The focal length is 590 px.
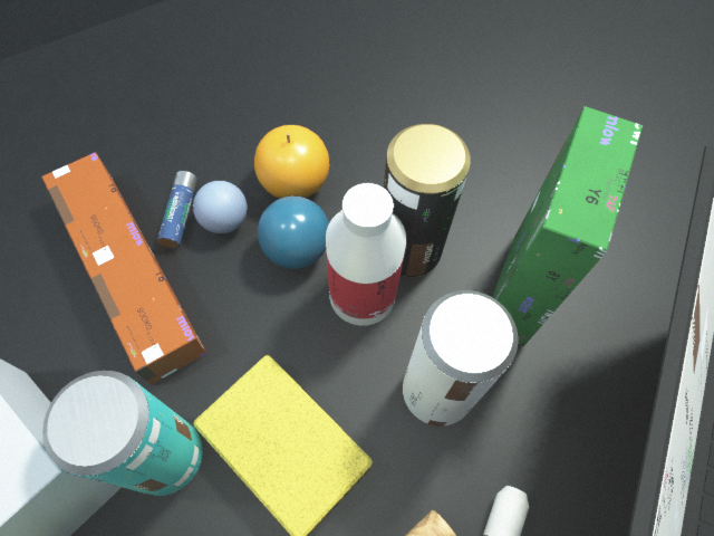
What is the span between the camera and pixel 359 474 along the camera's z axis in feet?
1.29

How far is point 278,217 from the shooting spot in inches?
17.42

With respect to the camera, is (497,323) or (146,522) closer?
(497,323)

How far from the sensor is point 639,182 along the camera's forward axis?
52.6 centimetres

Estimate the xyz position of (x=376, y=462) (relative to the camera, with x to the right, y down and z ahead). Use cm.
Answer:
(1.4, 13.8, 42.2)

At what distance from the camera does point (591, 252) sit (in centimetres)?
31.9

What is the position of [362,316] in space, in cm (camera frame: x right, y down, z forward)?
(0.4, 3.7, 44.7)

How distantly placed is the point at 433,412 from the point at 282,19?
1.396 ft

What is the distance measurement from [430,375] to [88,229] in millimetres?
289

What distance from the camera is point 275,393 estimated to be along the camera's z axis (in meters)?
0.41

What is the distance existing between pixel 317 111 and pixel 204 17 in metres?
0.17

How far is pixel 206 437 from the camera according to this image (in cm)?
40.2

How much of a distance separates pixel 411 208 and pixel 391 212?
39 mm

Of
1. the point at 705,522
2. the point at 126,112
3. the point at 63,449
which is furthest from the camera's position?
the point at 126,112

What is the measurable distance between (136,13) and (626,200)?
0.51 m

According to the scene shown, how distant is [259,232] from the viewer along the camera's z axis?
455 millimetres

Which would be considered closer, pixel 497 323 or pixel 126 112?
pixel 497 323

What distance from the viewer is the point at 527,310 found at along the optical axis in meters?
0.41

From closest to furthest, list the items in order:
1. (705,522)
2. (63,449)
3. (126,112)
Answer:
(63,449) < (705,522) < (126,112)

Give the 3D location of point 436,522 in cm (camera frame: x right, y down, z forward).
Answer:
(5.2, 16.4, 38.4)

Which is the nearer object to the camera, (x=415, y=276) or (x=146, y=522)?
(x=146, y=522)

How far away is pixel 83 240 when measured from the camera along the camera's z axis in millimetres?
452

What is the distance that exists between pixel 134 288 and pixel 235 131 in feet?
0.60
